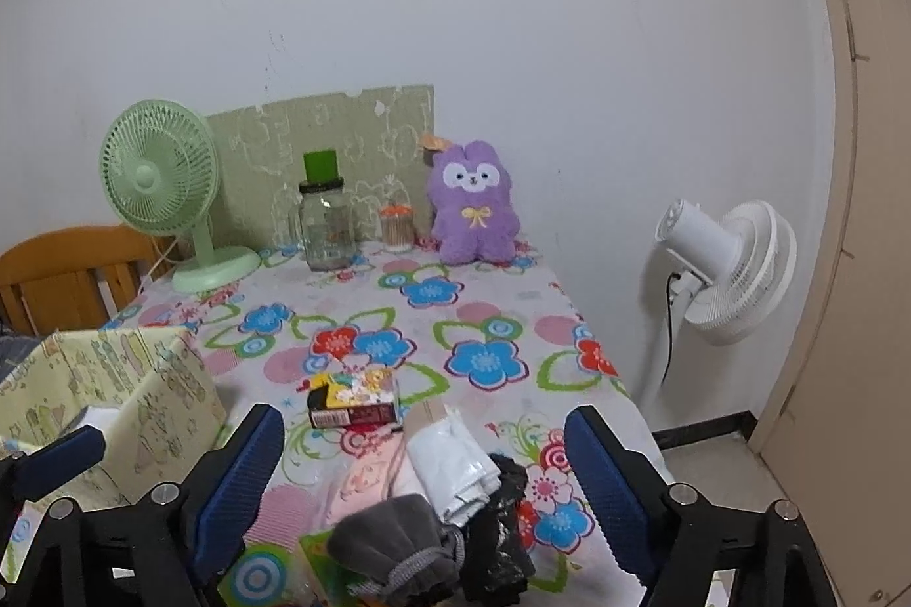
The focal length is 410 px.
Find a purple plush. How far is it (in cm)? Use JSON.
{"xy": [468, 188], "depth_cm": 60.5}
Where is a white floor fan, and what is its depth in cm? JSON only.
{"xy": [738, 262], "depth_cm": 54.0}
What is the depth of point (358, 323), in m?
0.47
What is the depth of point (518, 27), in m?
0.58
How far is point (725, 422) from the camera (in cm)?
102.2
